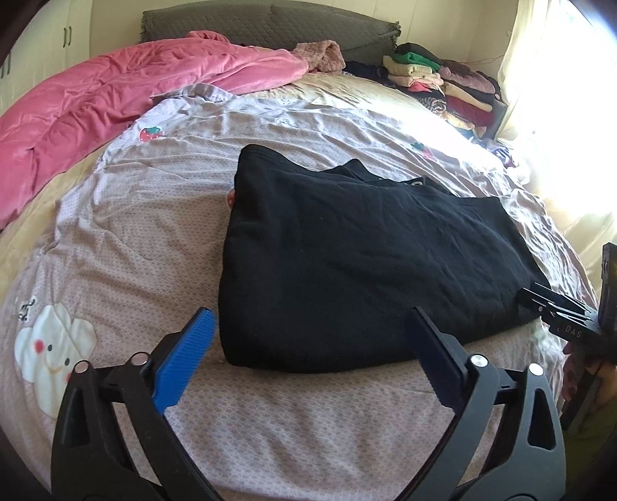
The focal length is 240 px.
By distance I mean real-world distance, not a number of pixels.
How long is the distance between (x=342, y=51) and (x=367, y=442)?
6.924 feet

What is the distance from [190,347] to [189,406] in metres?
0.071

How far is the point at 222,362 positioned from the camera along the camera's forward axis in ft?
0.446

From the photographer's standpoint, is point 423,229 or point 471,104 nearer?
point 423,229

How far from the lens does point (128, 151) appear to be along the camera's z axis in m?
0.305

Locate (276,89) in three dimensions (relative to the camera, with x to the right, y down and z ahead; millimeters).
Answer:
(-117, -571, 728)

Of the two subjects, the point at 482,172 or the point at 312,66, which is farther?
the point at 312,66

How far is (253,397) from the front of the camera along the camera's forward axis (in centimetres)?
12.5

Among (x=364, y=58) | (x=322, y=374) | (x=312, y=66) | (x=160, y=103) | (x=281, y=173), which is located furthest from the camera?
(x=364, y=58)

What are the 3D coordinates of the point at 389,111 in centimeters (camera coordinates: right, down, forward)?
(29.9, -49.5, 74.0)

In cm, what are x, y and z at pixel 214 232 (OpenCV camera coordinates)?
(-8.9, -1.3, 21.4)

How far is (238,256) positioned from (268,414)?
0.106 metres

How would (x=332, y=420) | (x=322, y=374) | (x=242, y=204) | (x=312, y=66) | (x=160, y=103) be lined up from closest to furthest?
1. (x=332, y=420)
2. (x=322, y=374)
3. (x=242, y=204)
4. (x=160, y=103)
5. (x=312, y=66)

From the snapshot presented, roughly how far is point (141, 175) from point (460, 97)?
1.980 meters

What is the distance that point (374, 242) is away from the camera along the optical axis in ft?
0.656

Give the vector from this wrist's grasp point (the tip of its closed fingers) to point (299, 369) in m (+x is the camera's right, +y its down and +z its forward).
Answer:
(-0.005, 0.042, 0.003)

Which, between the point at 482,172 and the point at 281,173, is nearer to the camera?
the point at 281,173

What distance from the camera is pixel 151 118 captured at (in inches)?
15.00

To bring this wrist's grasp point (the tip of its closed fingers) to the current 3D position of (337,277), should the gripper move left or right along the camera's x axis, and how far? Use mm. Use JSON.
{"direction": "right", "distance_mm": 22}

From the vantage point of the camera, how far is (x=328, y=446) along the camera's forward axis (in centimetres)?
11.0

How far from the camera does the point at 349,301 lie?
0.542 feet

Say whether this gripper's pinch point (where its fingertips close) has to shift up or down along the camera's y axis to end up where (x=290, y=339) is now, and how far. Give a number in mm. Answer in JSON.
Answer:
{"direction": "down", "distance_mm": 21}

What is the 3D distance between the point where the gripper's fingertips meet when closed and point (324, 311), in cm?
2.8

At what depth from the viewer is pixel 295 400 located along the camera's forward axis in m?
0.128

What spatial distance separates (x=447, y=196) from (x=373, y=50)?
1933 millimetres

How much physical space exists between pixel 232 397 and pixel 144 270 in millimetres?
132

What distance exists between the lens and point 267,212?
0.186m
